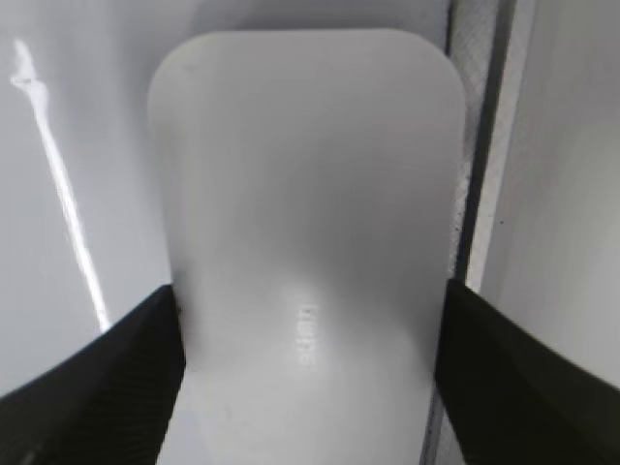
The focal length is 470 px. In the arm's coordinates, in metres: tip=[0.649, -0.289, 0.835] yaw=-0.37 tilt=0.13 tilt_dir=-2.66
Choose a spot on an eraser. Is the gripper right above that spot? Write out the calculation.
Eraser: pixel (305, 194)
Going straight down, the gripper lands at: (307, 314)
Offset right in the picture ≈ 0.000 m
Offset up in the picture ≈ 0.038 m
Picture right, in the arm's axes = (cos(yaw), sin(yaw)) = (cos(-0.37), sin(-0.37)) = (0.932, -0.362)
Picture up, in the arm's axes = (-sin(yaw), cos(yaw)) = (0.362, 0.932)
Move = offset right × picture right + offset up × picture up = 0.000 × (0.932, -0.362) + 0.038 × (0.362, 0.932) = (0.014, 0.035) m
New position = tip + move = (0.649, -0.289) + (0.014, 0.035) = (0.663, -0.254) m
Length of the move = √(0.014² + 0.035²) = 0.038 m
Lined up (within 0.02 m)? 0.038 ≥ 0.02, so no
